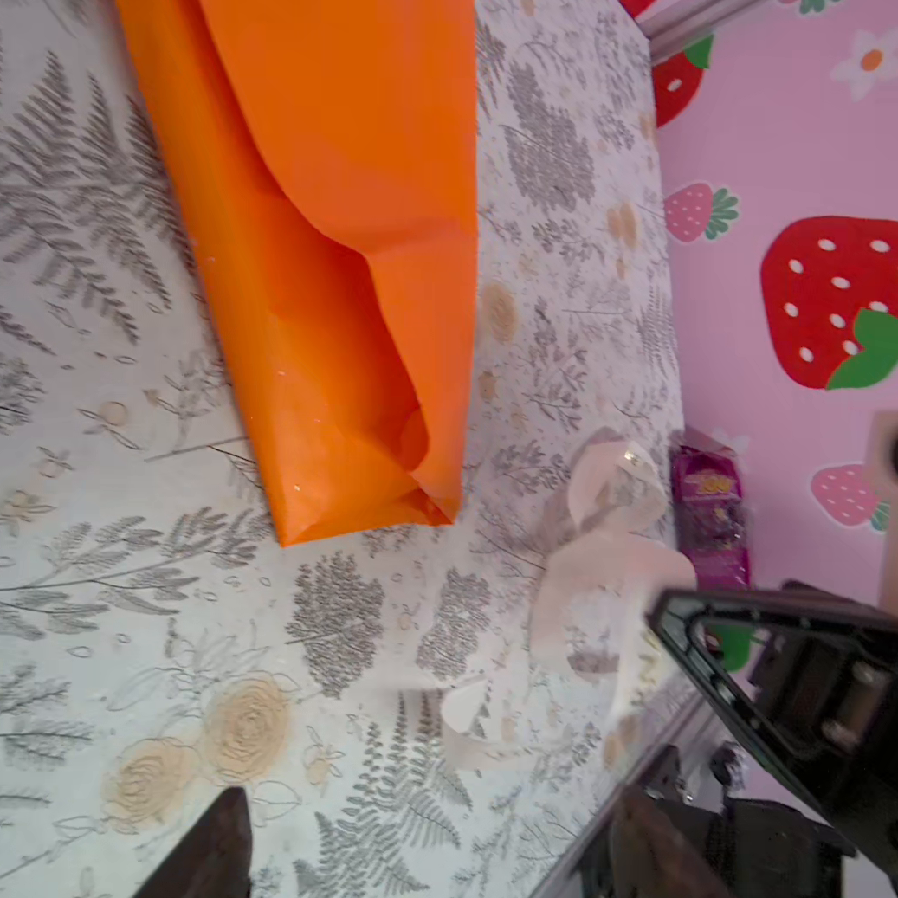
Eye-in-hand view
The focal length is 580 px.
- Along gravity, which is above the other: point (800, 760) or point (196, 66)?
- point (800, 760)
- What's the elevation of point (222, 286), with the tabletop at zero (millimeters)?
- 19mm
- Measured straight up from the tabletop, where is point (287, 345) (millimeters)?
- 27mm
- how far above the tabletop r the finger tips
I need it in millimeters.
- 153mm
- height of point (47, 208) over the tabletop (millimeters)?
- 0mm
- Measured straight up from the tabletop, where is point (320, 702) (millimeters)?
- 0mm
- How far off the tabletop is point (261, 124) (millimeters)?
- 47mm
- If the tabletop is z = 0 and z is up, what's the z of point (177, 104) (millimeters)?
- 27mm
